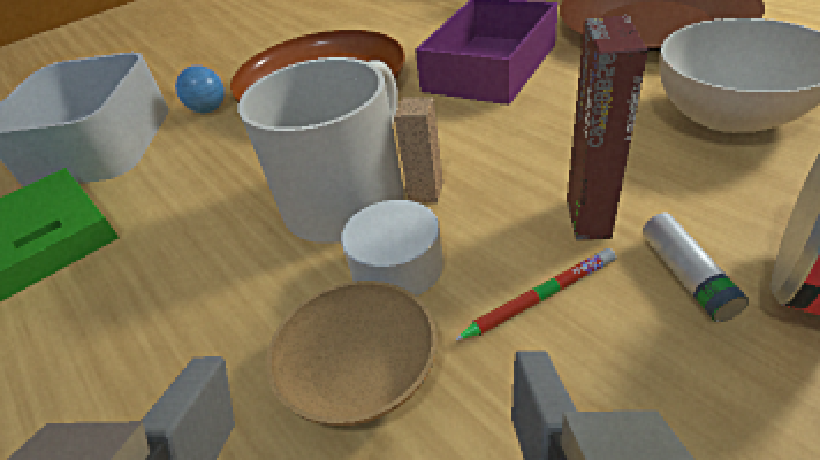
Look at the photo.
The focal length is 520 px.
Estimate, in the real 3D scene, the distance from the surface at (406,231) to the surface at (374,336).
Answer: roughly 6 cm
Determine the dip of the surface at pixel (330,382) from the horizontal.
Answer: roughly 0 degrees
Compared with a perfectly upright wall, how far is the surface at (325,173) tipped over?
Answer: roughly 0 degrees
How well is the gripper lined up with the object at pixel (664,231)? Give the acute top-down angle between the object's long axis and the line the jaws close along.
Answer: roughly 78 degrees
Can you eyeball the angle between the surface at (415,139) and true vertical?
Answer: roughly 1 degree
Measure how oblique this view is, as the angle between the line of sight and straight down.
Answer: roughly 49 degrees
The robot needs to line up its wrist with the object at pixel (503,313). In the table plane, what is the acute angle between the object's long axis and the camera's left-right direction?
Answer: roughly 29 degrees
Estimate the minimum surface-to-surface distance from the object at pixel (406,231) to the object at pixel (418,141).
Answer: roughly 3 cm
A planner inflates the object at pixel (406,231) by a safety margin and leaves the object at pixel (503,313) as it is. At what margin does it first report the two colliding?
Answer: roughly 4 cm
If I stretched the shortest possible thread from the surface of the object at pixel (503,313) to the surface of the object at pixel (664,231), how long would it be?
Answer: roughly 2 cm
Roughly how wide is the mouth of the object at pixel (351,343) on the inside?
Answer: roughly 8 cm
